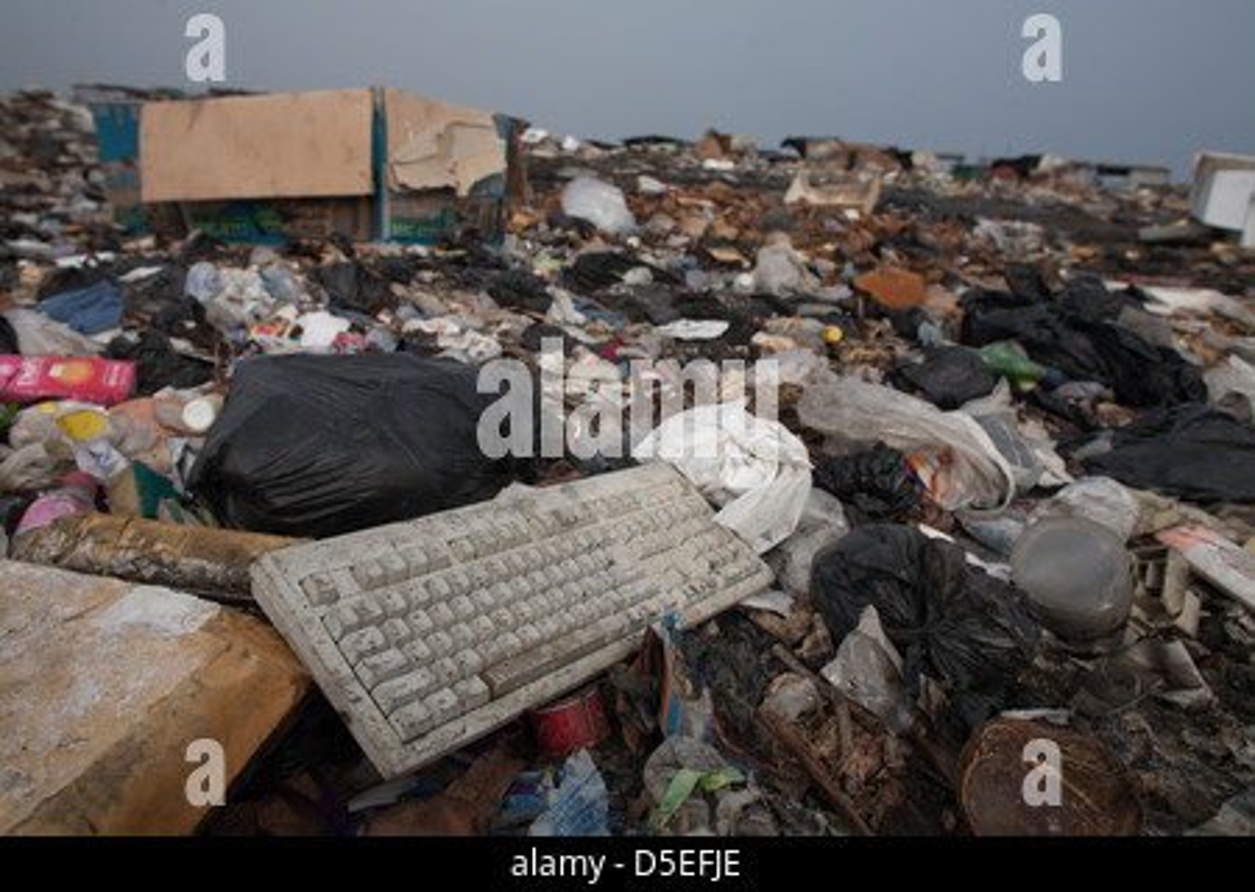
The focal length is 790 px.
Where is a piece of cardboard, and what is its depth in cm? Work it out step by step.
Position in the image: (257, 146)
Endpoints: (140, 154), (372, 140)
Span in pixels = √((372 - 140)² + (154 - 140)²) = 232 px
Actual span ≈ 59.3 cm
Depth = focal length · actual span / span in pixels = 790 · 59.3 / 232 = 201.9 cm
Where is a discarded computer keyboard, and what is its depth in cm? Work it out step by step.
Position in the image: (497, 603)
Endpoints: (302, 659), (743, 542)
Span in pixels = √((743 - 302)² + (659 - 542)²) = 456 px
Actual span ≈ 37.3 cm
Depth = focal length · actual span / span in pixels = 790 · 37.3 / 456 = 64.6 cm
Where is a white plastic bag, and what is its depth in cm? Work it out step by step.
Position in the image: (916, 439)
Endpoints: (804, 391), (1013, 486)
Span in pixels = √((1013 - 804)² + (486 - 391)²) = 230 px
Actual span ≈ 33.0 cm
Depth = focal length · actual span / span in pixels = 790 · 33.0 / 230 = 113.3 cm
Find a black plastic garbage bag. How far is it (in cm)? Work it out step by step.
Position in the image: (344, 444)
Endpoints: (196, 461), (475, 427)
Span in pixels = √((475 - 196)² + (461 - 427)²) = 281 px
Actual span ≈ 29.4 cm
Depth = focal length · actual span / span in pixels = 790 · 29.4 / 281 = 82.7 cm
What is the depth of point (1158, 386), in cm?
160.0
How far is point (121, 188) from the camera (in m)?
2.372
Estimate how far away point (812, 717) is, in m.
0.702
